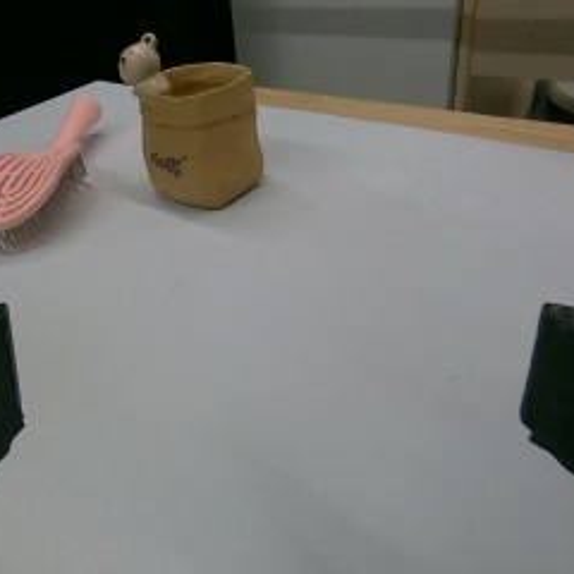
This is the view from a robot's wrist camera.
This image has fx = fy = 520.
To slide the tan cup at (199, 120) toward the hairbrush at (8, 204), which way do I push it, right or left, from the camera's view?
left

Is this statement false or true: the hairbrush at (8, 204) is not to the left of the tan cup at (199, 120)?
false

If you pan a magnifier upward starting at the photo's bottom edge, which of the brush handle at (82, 113) or the hairbrush at (8, 204) does it pass over first?
the hairbrush

Suppose the brush handle at (82, 113) gets nudged to the right in the picture; would it end up more centred?
yes

